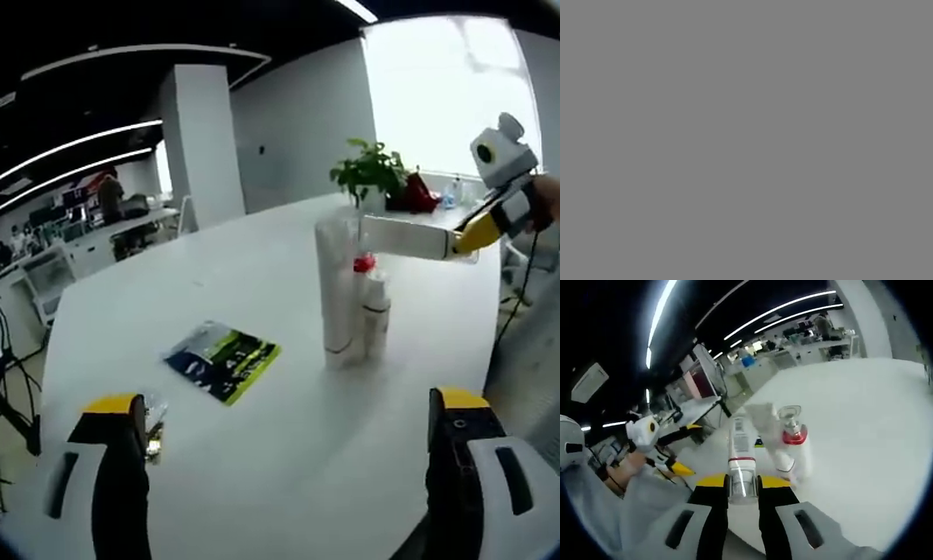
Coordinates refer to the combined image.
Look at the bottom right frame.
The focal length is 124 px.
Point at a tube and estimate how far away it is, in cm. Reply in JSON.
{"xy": [742, 455], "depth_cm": 12.6}
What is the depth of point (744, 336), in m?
4.490
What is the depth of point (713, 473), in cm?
38.3
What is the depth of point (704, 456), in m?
0.500
